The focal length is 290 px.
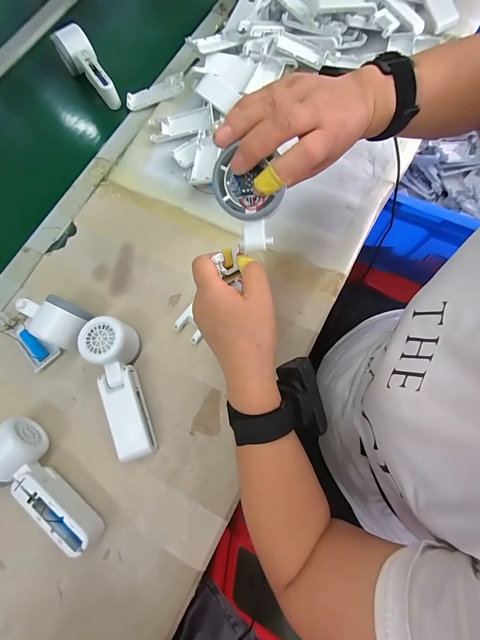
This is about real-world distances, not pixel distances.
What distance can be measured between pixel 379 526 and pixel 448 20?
0.798 m

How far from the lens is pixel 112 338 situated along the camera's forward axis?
1.115 feet

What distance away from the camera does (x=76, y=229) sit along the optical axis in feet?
1.429

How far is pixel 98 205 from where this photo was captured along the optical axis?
1.463 feet

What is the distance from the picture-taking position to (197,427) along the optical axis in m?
0.350

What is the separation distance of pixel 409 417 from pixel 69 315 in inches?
14.49

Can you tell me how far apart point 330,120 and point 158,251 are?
0.278m

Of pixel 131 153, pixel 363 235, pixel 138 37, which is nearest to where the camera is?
pixel 363 235

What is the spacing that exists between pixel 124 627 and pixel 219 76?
0.728 metres

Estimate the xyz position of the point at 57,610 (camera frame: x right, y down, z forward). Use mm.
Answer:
(-189, 301, 300)

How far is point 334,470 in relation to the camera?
423mm

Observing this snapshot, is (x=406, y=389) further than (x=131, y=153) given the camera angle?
No

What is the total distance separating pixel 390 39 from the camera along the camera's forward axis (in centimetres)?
47.0

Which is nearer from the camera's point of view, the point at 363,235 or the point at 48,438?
the point at 48,438

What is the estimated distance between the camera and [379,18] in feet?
1.548

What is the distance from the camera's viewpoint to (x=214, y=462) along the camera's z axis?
33.7cm

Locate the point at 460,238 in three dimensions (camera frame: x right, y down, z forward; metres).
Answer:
(0.365, -0.136, 0.479)

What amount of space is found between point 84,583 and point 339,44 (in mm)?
820

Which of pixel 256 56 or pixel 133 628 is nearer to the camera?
pixel 133 628

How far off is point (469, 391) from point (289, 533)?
16.6 cm

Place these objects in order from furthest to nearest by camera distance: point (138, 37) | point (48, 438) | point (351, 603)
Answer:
point (138, 37)
point (48, 438)
point (351, 603)

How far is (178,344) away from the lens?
0.383 metres

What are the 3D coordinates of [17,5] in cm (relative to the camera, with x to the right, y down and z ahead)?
(-55.8, -79.1, 72.7)
